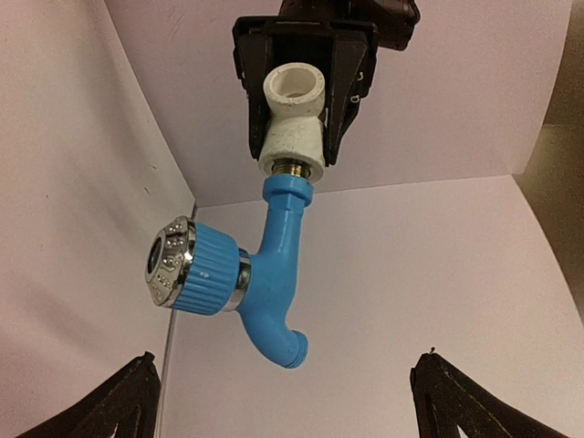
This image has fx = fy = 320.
Starting from the current fingertip position, how should the arm move in the gripper frame to reach the white fitting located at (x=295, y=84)?
Answer:
right: 0.004 m, up: 0.082 m, forward: 0.126 m
Starting from the current fingertip position, how should the arm move in the gripper frame to reach the chrome cap located at (x=171, y=255)?
Answer:
left: 0.045 m, up: 0.026 m, forward: 0.034 m
